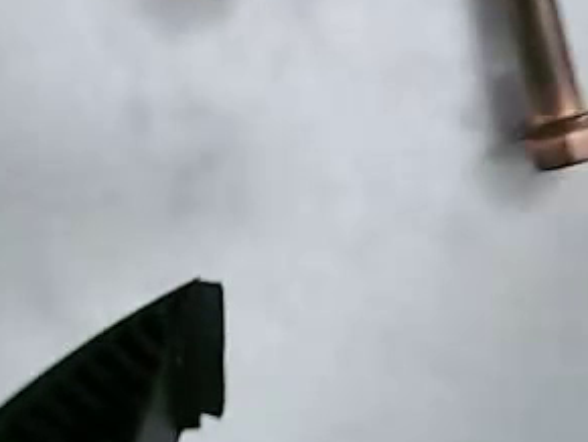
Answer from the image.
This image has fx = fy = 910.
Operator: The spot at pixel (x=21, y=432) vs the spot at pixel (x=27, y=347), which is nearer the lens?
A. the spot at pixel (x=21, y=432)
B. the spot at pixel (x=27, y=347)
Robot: A
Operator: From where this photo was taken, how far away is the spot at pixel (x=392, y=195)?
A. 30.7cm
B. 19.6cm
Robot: B
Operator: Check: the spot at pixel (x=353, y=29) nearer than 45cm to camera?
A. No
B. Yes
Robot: B
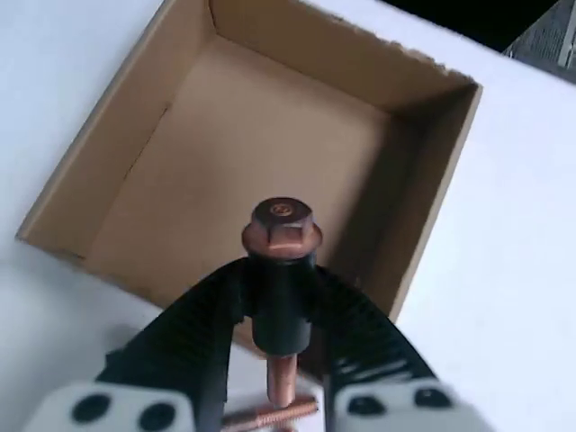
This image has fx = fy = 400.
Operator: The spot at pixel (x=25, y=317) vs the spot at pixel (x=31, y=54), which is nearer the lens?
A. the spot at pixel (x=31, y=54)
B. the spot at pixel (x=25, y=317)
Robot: B
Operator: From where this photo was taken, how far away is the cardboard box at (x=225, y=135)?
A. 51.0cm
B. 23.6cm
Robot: B
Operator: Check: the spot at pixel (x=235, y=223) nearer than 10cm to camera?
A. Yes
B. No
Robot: B
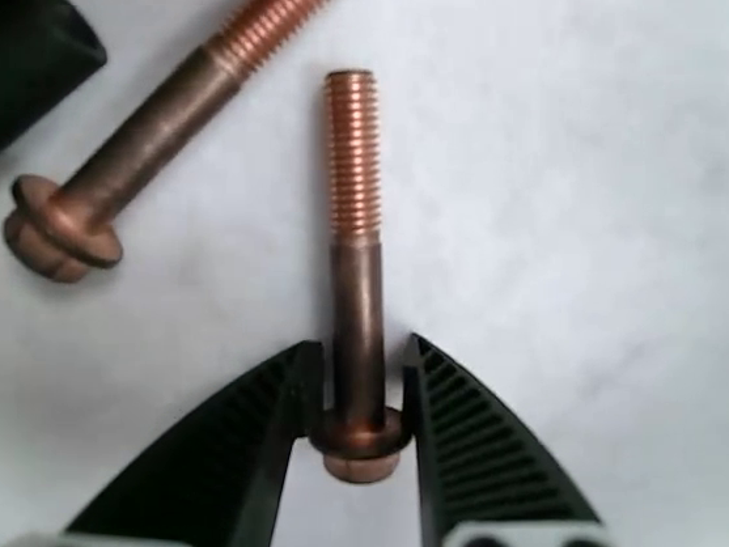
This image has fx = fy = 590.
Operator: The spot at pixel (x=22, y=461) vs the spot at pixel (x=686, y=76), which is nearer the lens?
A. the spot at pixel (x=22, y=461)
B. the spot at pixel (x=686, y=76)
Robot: B
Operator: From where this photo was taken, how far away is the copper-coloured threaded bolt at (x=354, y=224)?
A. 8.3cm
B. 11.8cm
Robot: B
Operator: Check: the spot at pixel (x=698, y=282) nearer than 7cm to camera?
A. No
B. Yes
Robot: A
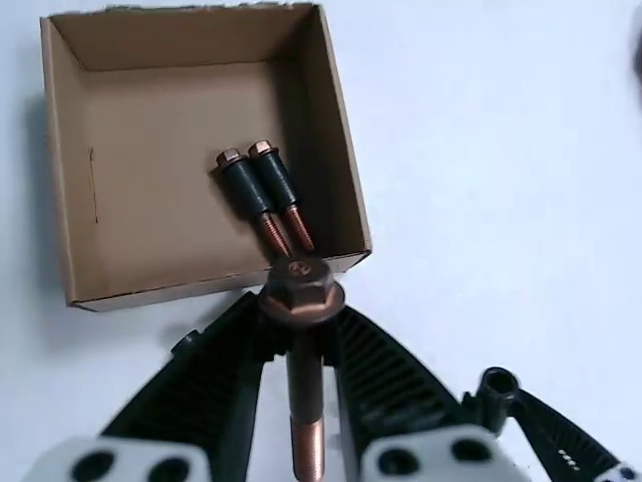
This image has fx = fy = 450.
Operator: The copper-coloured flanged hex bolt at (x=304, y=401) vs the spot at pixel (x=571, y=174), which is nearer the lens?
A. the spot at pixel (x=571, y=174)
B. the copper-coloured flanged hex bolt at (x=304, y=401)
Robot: B
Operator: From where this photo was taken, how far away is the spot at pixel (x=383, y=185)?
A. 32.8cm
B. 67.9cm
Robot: A
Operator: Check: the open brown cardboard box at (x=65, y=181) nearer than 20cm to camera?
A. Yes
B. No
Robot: B
